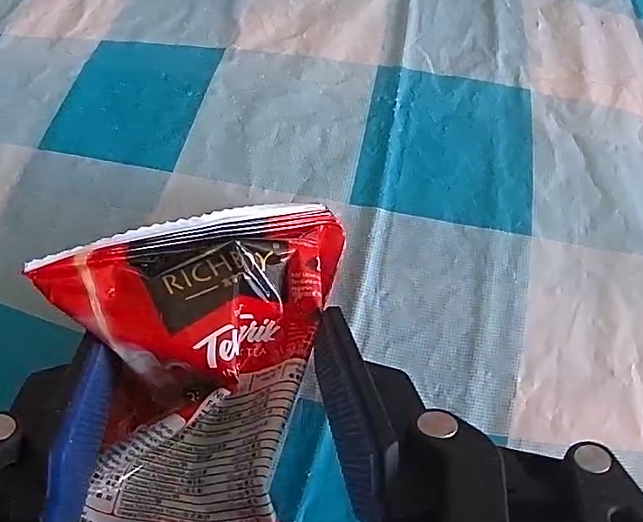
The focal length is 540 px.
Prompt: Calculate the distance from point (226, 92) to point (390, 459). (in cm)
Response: Best guess: 13.6 cm.

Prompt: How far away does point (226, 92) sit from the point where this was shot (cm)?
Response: Looks like 17.4 cm.

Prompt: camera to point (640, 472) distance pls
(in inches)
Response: Close to 4.7 in.

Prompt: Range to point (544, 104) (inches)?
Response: 6.6 in, roughly.

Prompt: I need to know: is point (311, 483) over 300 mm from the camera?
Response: no

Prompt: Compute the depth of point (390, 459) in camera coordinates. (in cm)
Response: About 8.0 cm.

